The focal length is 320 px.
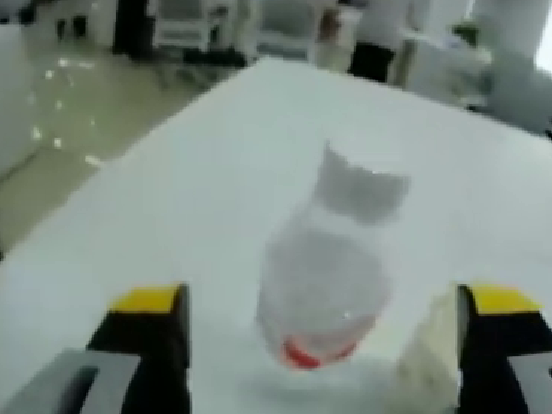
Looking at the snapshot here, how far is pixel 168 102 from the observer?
226.0 cm

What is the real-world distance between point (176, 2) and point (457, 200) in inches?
94.11

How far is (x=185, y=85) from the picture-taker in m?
2.548

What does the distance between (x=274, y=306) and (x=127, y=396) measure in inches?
3.24

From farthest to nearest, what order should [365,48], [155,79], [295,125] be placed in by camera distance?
[155,79]
[365,48]
[295,125]

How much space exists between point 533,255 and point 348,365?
30.2 cm

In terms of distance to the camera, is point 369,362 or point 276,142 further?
point 276,142

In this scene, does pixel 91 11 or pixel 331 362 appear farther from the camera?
pixel 91 11

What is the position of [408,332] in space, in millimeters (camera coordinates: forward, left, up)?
(232, -105, -108)

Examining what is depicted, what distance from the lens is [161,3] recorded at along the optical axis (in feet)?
6.359

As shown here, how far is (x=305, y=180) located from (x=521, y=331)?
0.329m

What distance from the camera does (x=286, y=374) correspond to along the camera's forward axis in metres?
0.200

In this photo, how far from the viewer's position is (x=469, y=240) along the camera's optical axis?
0.328 meters

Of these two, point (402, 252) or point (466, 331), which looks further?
point (402, 252)

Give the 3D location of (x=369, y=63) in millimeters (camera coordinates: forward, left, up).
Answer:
(2293, -749, 1157)

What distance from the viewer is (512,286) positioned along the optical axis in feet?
0.891

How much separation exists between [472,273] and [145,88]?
8.909 feet

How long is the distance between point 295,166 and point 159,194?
0.576 ft

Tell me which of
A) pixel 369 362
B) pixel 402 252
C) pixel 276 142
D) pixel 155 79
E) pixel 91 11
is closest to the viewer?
pixel 369 362

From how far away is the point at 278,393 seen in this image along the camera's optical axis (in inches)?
7.41

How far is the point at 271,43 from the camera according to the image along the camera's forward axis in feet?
6.667

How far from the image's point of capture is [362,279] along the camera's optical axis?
0.376 feet

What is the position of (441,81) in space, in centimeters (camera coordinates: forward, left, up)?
(243.3, -149.9, 112.1)
